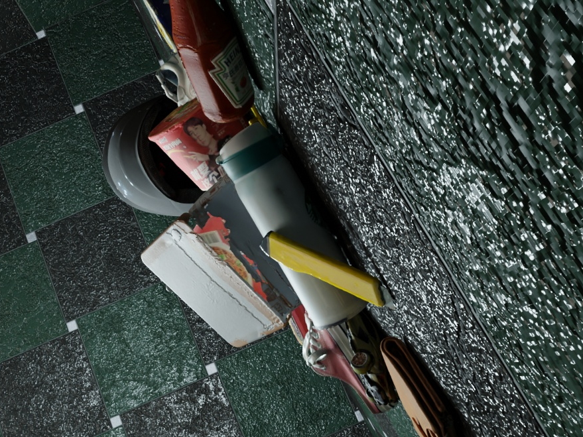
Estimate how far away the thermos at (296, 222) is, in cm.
64.7
